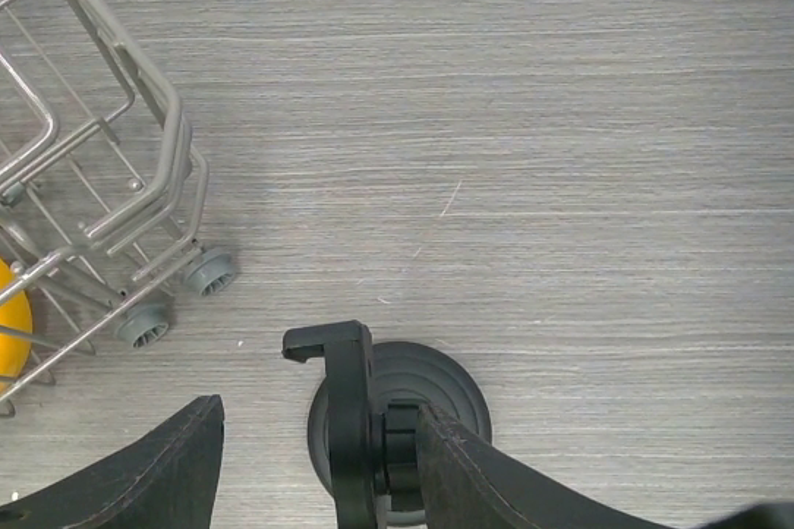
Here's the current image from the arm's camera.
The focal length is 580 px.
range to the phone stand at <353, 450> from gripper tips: 1.6cm.
